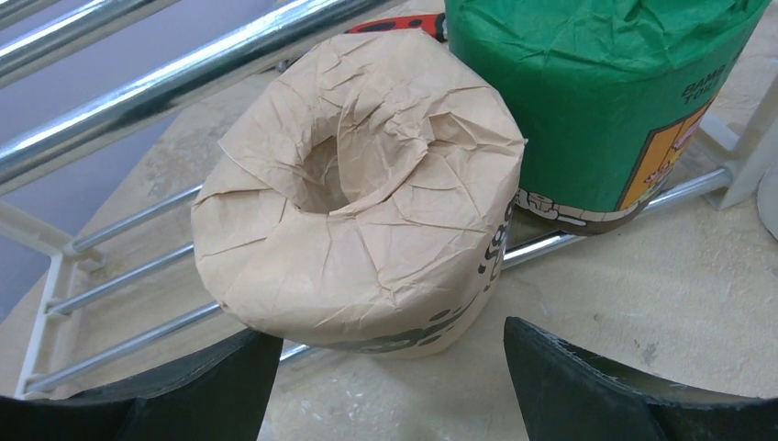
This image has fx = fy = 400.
If the photo were cut along a vertical line running between the green roll at (606, 69) and the tan-wrapped roll at (414, 201), which piece would hold the tan-wrapped roll at (414, 201), the left or right one?
(A) left
(B) right
Answer: (A) left
With a horizontal ruler's zero at the left edge of the photo, which has the larger reading, the tan-wrapped roll at (414, 201) or the green roll at (606, 69)?
(A) the tan-wrapped roll
(B) the green roll
Answer: (B) the green roll
